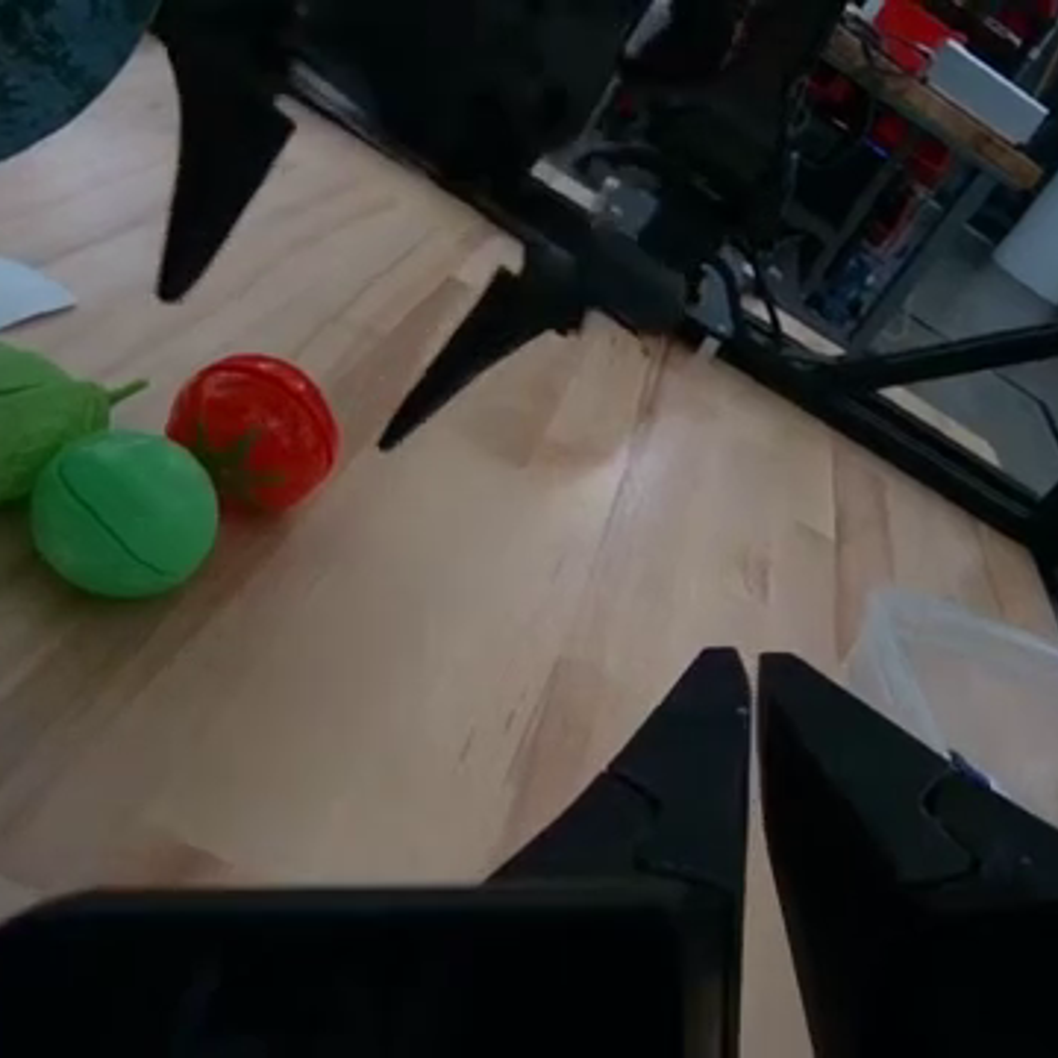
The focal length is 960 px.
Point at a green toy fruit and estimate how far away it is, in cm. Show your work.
Location: (121, 509)
Edges: (123, 430), (123, 598)
Size in the image = 598 - 430 = 168 px
Real size ≈ 4.8 cm
Distance from the camera = focal length × real size / size in the image = 960 × 4.8 / 168 = 27.4 cm
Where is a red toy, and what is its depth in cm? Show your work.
Location: (254, 421)
Edges: (209, 368), (307, 493)
Size in the image = √((307 - 209)² + (493 - 368)²) = 159 px
Real size ≈ 5.2 cm
Distance from the camera = focal length × real size / size in the image = 960 × 5.2 / 159 = 31.4 cm
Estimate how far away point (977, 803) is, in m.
0.069
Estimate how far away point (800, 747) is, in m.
0.084
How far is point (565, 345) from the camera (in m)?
0.586
